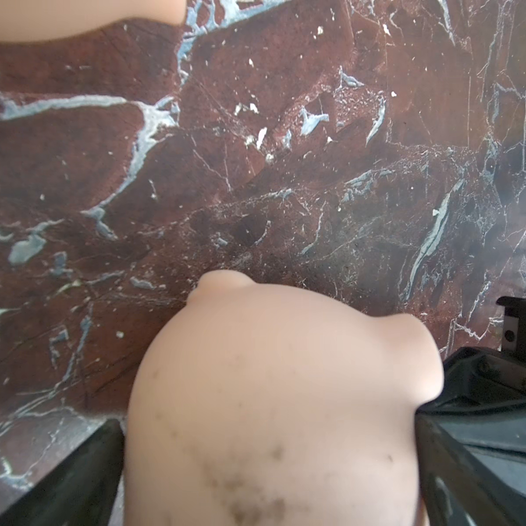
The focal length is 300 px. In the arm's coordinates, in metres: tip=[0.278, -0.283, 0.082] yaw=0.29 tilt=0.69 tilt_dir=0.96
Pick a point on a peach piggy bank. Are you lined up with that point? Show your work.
Peach piggy bank: at (282, 386)
Going straight down, the gripper lands at: (266, 428)
Gap right in the picture ≈ -0.006 m, ignoring height (the point only appears right of the landing spot because of the viewpoint)
Gap up in the picture ≈ 0.022 m
Picture right, in the arm's axes = (cos(yaw), sin(yaw)) = (cos(0.29), sin(0.29)) = (0.958, 0.286)
Picture up, in the arm's axes = (-sin(yaw), cos(yaw)) = (-0.286, 0.958)
Move = gap right * picture right + gap up * picture up = -0.006 * (0.958, 0.286) + 0.022 * (-0.286, 0.958) = (-0.012, 0.019) m
New position = tip + move = (0.278, -0.283) + (-0.012, 0.019) = (0.266, -0.264) m
Distance to move = sqrt((-0.012)^2 + 0.019^2) = 0.022 m
Lined up (within 0.02 m)? 0.022 >= 0.02, so no
